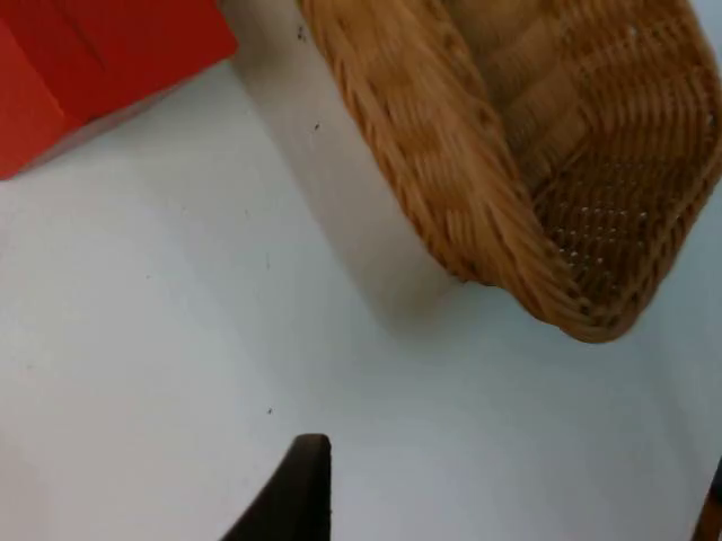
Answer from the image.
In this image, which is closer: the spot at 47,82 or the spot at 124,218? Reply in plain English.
I'd say the spot at 47,82.

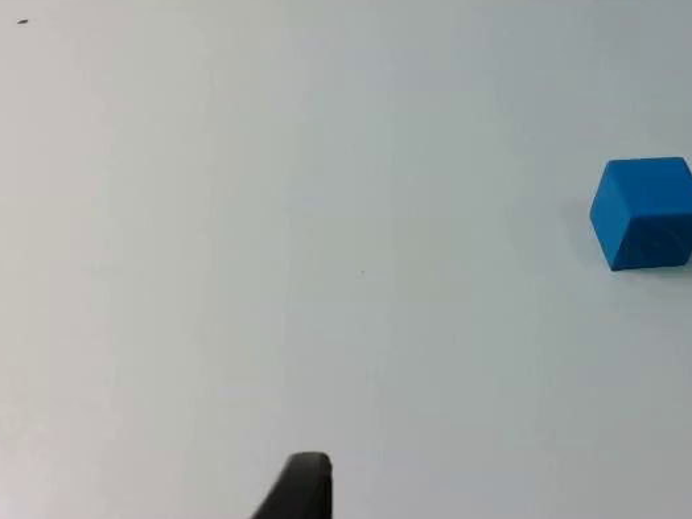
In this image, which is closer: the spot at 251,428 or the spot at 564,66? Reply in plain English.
I'd say the spot at 251,428.

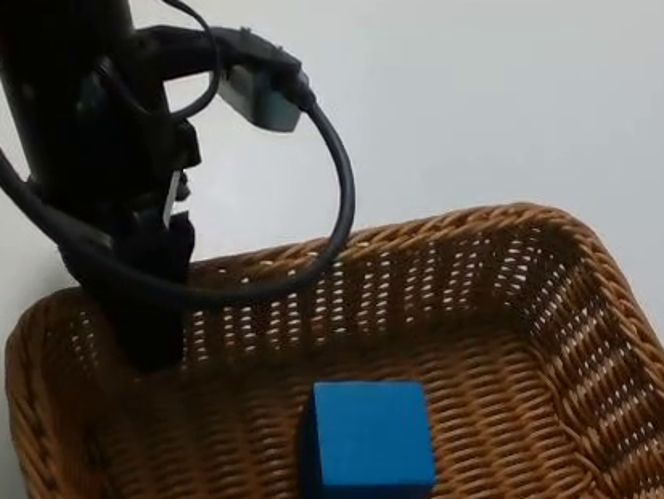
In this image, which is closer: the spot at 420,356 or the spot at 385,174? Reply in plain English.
I'd say the spot at 420,356.

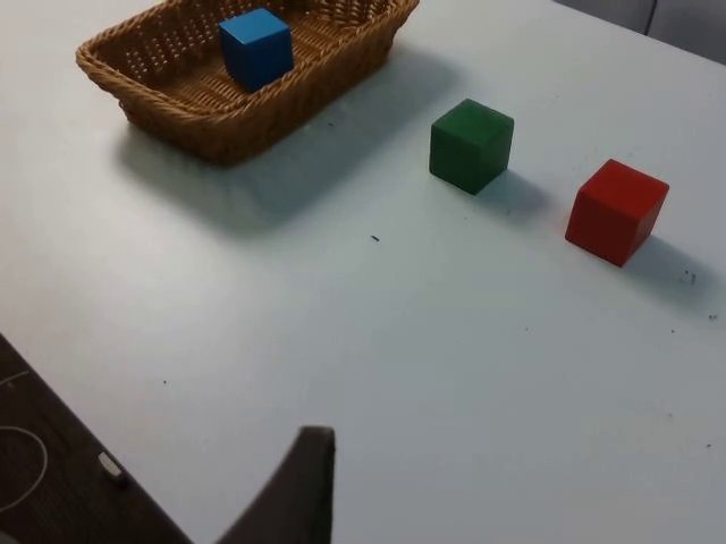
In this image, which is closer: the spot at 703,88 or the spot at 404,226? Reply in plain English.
I'd say the spot at 404,226.

